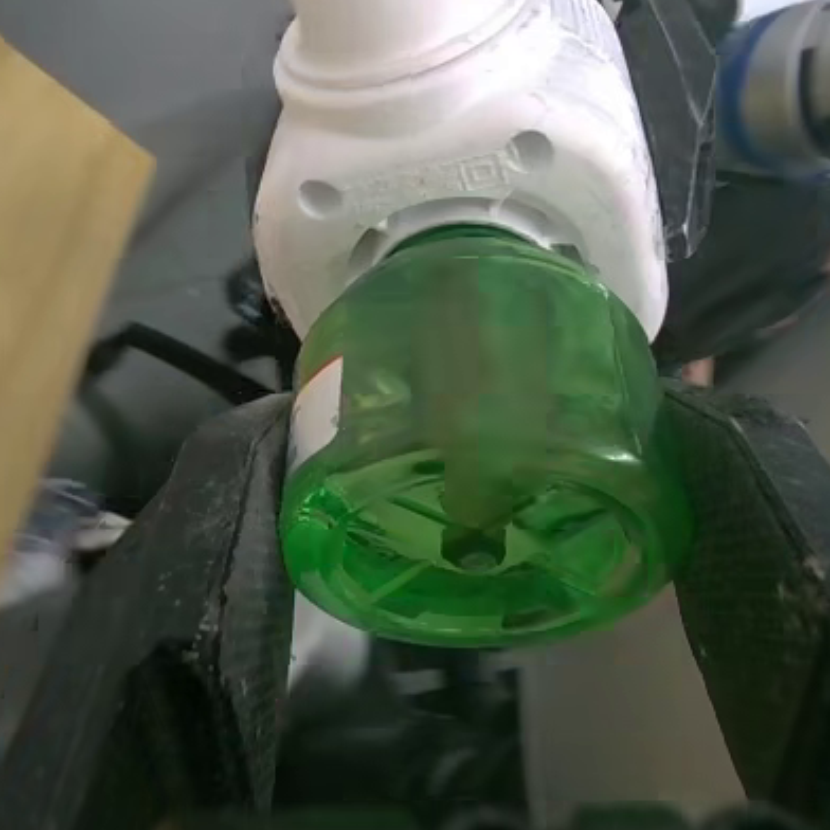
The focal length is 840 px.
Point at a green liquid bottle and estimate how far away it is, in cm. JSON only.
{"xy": [483, 496], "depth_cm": 7.6}
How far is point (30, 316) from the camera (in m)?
0.38
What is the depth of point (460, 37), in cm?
9.1
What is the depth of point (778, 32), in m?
0.30
